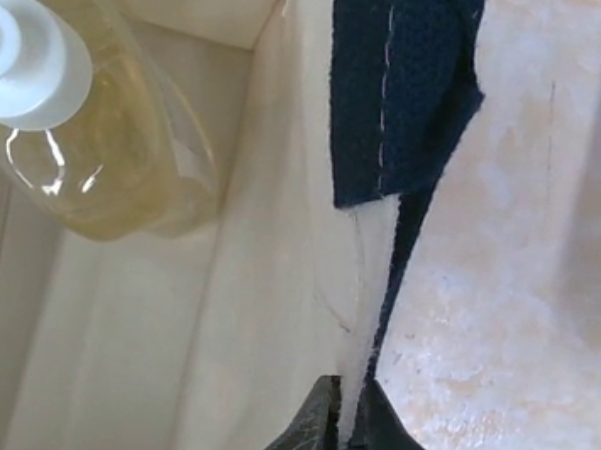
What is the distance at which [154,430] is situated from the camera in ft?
1.11

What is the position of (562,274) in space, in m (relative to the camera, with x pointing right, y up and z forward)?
(0.141, -0.026, 0.343)

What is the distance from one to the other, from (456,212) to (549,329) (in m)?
0.08

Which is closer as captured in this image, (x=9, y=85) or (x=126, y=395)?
(x=9, y=85)

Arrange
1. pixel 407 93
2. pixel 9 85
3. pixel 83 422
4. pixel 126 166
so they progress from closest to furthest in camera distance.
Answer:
pixel 407 93
pixel 9 85
pixel 126 166
pixel 83 422

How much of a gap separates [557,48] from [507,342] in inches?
6.20

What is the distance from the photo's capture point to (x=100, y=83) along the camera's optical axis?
0.621 feet

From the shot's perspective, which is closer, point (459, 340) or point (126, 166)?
point (126, 166)

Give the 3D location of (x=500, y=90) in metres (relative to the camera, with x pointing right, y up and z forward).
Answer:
(0.105, 0.070, 0.346)

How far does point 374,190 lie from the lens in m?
0.10

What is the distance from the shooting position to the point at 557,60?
346 mm

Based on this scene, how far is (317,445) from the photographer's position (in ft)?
0.33

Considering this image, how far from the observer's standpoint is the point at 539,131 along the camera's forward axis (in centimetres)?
34.5

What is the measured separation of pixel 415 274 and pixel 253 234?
3.51 inches

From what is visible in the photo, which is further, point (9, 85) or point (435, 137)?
point (9, 85)

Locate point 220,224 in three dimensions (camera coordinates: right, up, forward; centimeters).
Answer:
(-3.9, 0.0, 33.6)

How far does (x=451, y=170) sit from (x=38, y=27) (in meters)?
0.23

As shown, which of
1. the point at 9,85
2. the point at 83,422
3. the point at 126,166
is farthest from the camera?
the point at 83,422

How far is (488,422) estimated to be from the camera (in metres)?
0.34

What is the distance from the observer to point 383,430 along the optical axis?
106 millimetres

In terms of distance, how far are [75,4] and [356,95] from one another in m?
0.12

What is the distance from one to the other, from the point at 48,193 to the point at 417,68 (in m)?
0.14

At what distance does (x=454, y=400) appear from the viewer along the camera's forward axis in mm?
342
